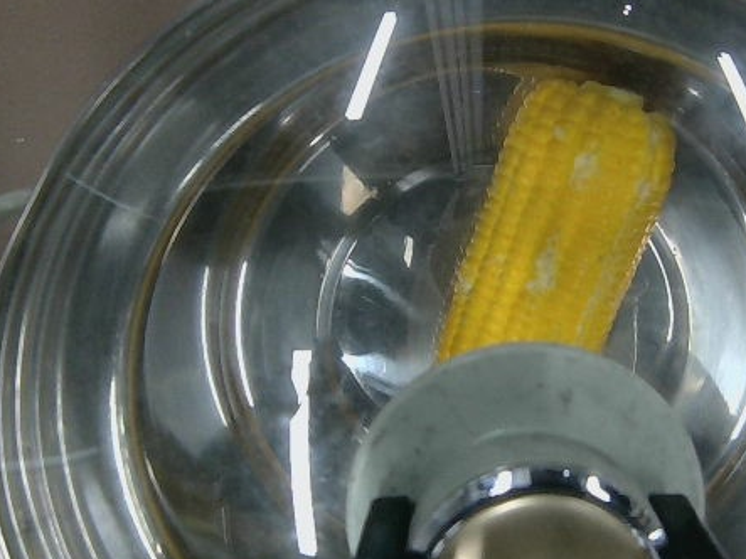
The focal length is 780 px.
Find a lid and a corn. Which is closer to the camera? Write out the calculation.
Lid: at (224, 282), depth ≈ 24.4 cm
Corn: at (570, 214), depth ≈ 21.9 cm
Comparison: 21.9 < 24.4
Closer to the camera: corn
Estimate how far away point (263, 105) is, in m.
0.19
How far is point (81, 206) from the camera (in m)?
0.18
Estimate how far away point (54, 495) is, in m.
0.19
